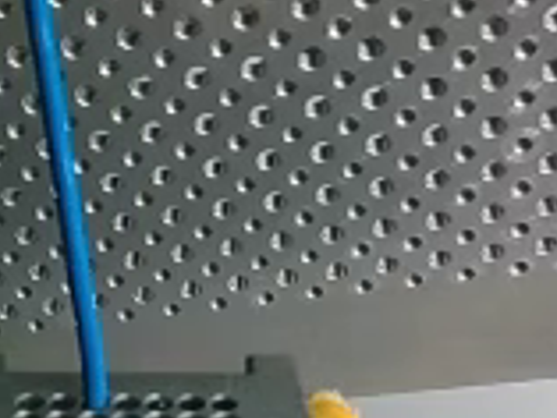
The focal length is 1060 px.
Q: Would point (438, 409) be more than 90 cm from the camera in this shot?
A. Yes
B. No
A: B
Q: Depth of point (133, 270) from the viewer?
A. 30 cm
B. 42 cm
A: B
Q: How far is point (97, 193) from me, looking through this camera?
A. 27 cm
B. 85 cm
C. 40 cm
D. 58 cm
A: C
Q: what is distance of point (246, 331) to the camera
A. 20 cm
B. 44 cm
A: B
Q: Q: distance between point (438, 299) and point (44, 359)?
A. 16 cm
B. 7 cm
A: A
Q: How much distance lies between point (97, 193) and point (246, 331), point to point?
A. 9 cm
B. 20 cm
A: A
